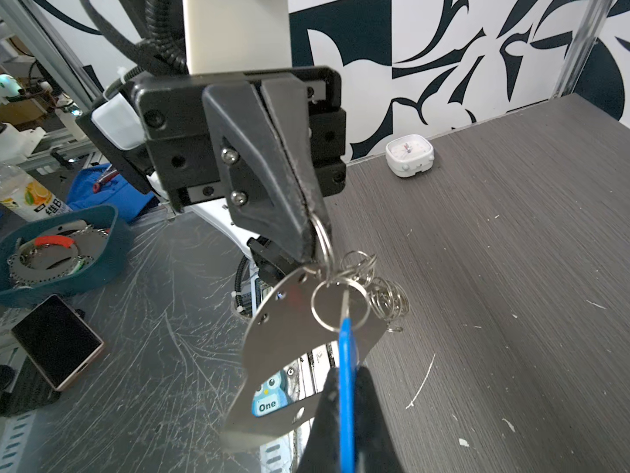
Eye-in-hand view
Prompt: Not the length, the width: how wide is the small white clock at (409, 152)? Tell me briefly.
Response: 10.0 cm, roughly.

Prompt: please estimate depth for the small white clock at (409, 152)
Tell me briefly.
Response: About 62.4 cm from the camera.

